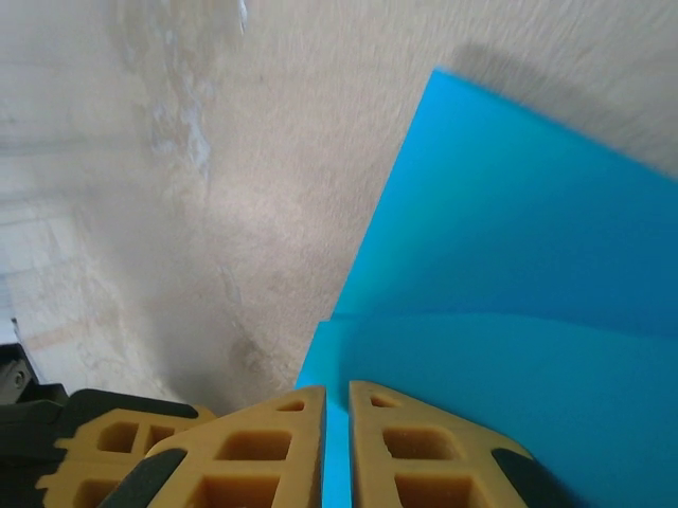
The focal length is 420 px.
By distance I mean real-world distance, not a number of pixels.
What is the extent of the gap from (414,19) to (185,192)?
0.095 metres

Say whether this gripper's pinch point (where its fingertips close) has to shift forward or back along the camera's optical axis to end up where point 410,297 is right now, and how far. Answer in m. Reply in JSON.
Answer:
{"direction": "back", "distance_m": 0.019}

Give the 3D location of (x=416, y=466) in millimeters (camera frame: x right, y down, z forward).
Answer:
(12, 31, 60)

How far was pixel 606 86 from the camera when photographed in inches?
2.06

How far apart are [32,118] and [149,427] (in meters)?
0.228

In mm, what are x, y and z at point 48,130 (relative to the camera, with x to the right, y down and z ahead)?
(-166, -69, 238)

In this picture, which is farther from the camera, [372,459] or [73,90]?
[73,90]

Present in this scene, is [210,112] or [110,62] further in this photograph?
[110,62]

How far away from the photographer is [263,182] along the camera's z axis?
107 mm

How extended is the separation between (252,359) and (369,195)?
0.074 m

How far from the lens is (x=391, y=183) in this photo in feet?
0.242

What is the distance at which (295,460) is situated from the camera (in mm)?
60

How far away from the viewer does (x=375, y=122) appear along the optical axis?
78mm

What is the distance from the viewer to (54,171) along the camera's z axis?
249 mm

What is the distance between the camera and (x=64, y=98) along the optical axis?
20.4 centimetres

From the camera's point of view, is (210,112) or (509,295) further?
(210,112)

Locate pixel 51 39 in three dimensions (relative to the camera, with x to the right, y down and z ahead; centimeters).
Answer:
(-13.6, -10.1, 19.7)

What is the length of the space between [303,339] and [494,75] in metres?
0.076

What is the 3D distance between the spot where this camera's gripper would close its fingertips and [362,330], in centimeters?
2.0

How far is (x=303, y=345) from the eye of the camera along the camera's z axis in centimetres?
11.1

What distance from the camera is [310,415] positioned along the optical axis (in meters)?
0.075

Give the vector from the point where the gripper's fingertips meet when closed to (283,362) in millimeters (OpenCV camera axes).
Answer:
(-16, -2, 26)

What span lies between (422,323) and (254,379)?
0.078 meters

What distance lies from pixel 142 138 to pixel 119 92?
2.3 cm

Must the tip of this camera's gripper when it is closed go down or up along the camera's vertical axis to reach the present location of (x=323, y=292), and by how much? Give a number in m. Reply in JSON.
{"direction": "up", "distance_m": 0.024}

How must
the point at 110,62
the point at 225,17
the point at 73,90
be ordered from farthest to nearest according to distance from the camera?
the point at 73,90 → the point at 110,62 → the point at 225,17

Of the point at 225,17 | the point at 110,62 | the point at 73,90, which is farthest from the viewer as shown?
the point at 73,90
